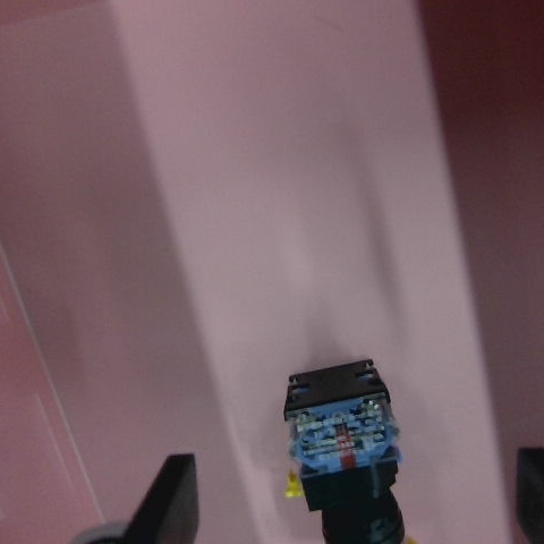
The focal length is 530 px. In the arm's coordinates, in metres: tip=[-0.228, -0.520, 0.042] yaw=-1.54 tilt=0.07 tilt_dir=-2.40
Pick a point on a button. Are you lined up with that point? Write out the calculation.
Button: pixel (341, 448)
Spot straight below the gripper: (350, 451)
Offset right in the picture ~ -0.003 m
Offset up in the picture ~ 0.002 m
Picture right, in the arm's axes = (cos(yaw), sin(yaw)) = (cos(-1.54), sin(-1.54)) = (0.031, -1.000)
Picture up, in the arm's axes = (-sin(yaw), cos(yaw)) = (1.000, 0.031)
Move = offset right * picture right + offset up * picture up = -0.003 * (0.031, -1.000) + 0.002 * (1.000, 0.031) = (0.002, 0.003) m
New position = tip + move = (-0.228, -0.520) + (0.002, 0.003) = (-0.226, -0.517) m
Distance to move = sqrt(0.002**2 + 0.003**2) = 0.004 m
Lined up (within 0.02 m)? 0.004 < 0.02, so yes
